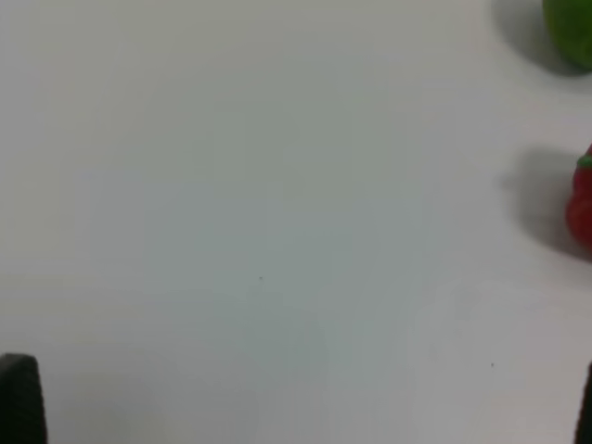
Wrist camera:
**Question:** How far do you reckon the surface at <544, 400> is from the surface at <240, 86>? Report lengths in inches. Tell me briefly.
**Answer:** Approximately 11 in.

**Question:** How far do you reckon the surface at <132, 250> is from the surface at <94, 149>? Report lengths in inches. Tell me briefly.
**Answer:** Approximately 3 in.

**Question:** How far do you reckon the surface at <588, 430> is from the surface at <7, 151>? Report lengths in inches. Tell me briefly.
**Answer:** Approximately 16 in.

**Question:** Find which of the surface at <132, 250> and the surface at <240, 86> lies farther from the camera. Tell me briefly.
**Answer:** I think the surface at <240, 86>.

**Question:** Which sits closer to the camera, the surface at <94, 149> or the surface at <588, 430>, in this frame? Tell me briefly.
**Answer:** the surface at <588, 430>

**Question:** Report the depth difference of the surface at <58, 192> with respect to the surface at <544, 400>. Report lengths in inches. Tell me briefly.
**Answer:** Approximately 2 in.

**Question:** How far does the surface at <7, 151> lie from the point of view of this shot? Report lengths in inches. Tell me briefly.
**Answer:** 17 in, roughly.

